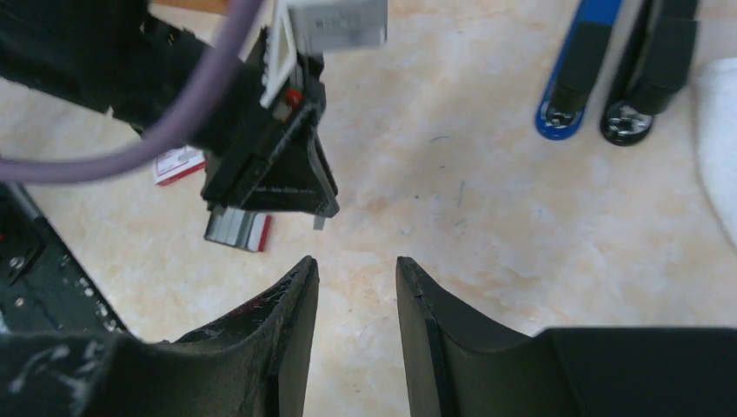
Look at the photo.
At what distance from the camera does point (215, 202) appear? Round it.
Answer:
Around 9 inches.
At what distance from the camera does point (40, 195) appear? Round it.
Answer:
Around 19 inches.
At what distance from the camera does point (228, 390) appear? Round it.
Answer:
Around 2 inches.
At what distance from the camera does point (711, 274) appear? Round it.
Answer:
Around 11 inches.
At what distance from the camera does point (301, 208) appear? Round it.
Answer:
Around 11 inches.
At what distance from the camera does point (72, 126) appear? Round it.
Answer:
Around 20 inches.
